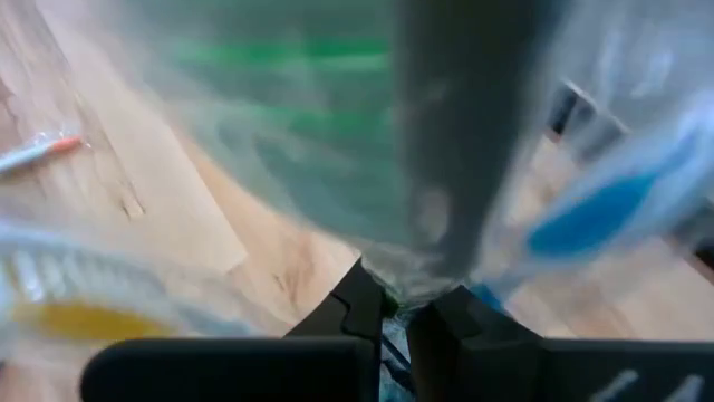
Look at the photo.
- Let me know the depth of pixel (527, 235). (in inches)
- around 9.1 inches
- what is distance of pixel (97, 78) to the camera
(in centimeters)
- around 29.5 centimeters
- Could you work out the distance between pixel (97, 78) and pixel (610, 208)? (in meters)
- around 0.396 meters
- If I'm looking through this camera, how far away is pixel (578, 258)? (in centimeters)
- around 22.5 centimeters
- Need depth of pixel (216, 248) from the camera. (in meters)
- around 0.236 meters
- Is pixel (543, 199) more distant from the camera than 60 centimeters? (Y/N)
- N
